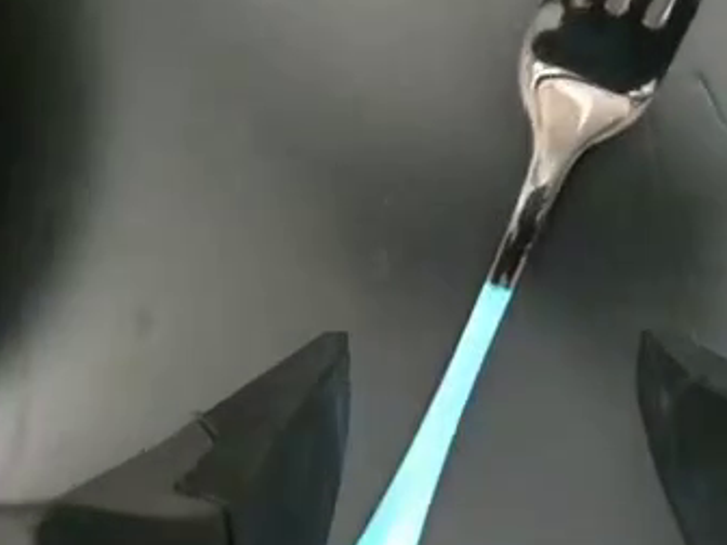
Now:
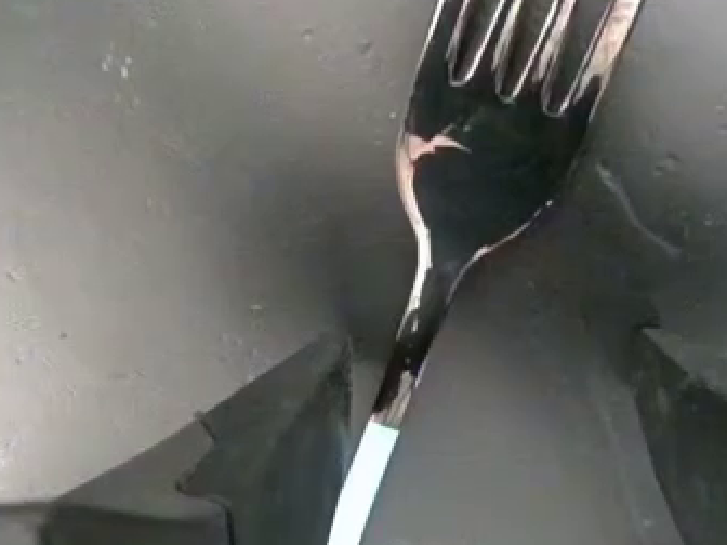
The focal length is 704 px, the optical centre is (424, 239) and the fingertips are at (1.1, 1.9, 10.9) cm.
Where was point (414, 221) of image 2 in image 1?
[530, 115]
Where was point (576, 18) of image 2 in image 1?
out of view
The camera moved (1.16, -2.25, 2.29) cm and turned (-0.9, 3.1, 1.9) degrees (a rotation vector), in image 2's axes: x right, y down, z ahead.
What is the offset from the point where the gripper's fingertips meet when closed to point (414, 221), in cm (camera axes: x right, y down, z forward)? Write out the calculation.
In image 1: (530, 115)
Lens distortion: small
Without the rotation = (530, 115) rotated by (0.9, -3.1, -1.9) degrees = (487, 102)
Disparity in y = 102 - 221 = -119 px
Pixels from centre = 102 - 239 = -137 px
Depth = (focal length * move down - pixels from centre * move ahead) / disparity = (704 * (-2.25) - (-137) * 2.29) / (-119) = (-1584 - (-313.73)) / (-119) = -1270.27 / (-119) = 10.7 cm
Right of the camera = (x - centre x) * depth / focal length = (414 - 424) * 10.7 / 704 = -0.2 cm
Down from the camera = (y - centre y) * depth / focal length = (221 - 239) * 10.7 / 704 = -0.3 cm
From the fingertips = (right, down, depth) - fingertips = (-0.2, -0.3, 10.7) - (1.1, 1.9, 10.9) = (-1.3, -2.2, -0.2) cm
Would closing now pinch that exact spot? no
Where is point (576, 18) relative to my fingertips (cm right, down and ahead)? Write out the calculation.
In image 1: out of view, so can't triangulate
Depth by eye ≈ 9.9 cm
Right of the camera = (x - centre x) * depth / focal length = (576 - 424) * 9.9 / 704 = 2.1 cm
Down from the camera = (y - centre y) * depth / focal length = (18 - 239) * 9.9 / 704 = -3.1 cm
From the fingertips = (right, down, depth) - fingertips = (2.1, -3.1, 9.9) - (1.1, 1.9, 10.9) = (1.0, -5.0, -1.0) cm
Would closing now pinch that exact spot? no
